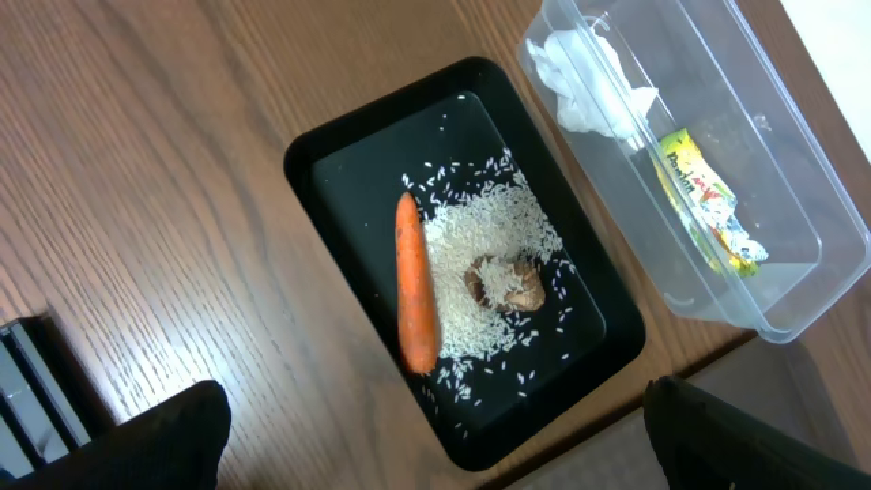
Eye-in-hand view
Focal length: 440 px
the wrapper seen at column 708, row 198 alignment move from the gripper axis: Right by 24.7 cm and down by 6.6 cm
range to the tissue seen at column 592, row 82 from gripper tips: 30.6 cm
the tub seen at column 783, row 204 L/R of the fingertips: Right
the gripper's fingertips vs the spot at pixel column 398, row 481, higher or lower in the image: Higher
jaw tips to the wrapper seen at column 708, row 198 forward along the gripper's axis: 31.2 cm
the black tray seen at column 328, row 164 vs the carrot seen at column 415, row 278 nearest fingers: The carrot
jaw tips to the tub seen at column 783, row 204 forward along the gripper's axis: 28.6 cm
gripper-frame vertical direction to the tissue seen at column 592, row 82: Up
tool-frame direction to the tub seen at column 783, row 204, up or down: Down
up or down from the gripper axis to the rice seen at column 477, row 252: Down
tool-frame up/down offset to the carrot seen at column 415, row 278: Down by 9.6 cm
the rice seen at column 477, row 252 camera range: 36.4 cm
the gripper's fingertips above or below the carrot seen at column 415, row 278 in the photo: Below
